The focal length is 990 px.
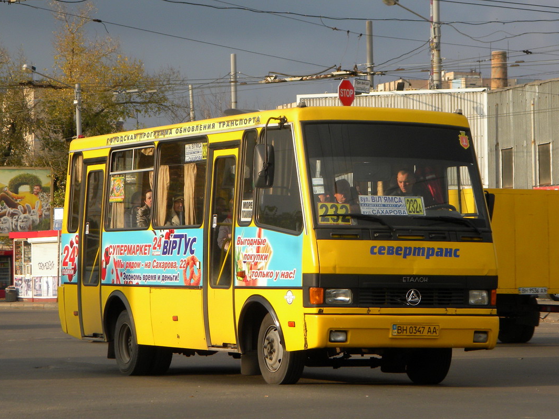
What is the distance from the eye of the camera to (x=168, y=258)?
38.3 feet

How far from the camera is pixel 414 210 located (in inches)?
387

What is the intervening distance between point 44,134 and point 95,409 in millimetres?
53668

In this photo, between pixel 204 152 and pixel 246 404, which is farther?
pixel 204 152

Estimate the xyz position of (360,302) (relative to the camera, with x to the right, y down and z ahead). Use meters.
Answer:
(0.77, 0.89, 9.44)

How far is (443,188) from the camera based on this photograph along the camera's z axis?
9972 millimetres

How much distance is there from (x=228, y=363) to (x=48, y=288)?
2583 centimetres

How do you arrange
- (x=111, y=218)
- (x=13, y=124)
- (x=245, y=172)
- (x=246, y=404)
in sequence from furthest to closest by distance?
(x=13, y=124) > (x=111, y=218) > (x=245, y=172) > (x=246, y=404)

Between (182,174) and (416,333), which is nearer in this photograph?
(416,333)

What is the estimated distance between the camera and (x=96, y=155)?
13564 mm

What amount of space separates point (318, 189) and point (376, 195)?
592 mm

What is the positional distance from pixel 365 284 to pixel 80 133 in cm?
3114

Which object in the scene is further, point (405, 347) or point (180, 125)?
point (180, 125)

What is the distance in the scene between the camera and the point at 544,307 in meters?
17.0

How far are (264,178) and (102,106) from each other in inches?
2084

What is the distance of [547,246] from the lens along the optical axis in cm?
1738

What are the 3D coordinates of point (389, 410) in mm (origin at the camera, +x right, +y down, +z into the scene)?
(911, 1676, 8255)

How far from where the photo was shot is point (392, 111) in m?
10.2

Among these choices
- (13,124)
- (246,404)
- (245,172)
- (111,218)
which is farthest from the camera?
(13,124)

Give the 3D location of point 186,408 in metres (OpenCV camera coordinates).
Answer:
(-0.81, 1.74, 8.68)

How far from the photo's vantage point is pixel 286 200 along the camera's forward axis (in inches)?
389

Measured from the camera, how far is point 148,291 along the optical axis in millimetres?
12037

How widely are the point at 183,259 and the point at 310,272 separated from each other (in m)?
2.46
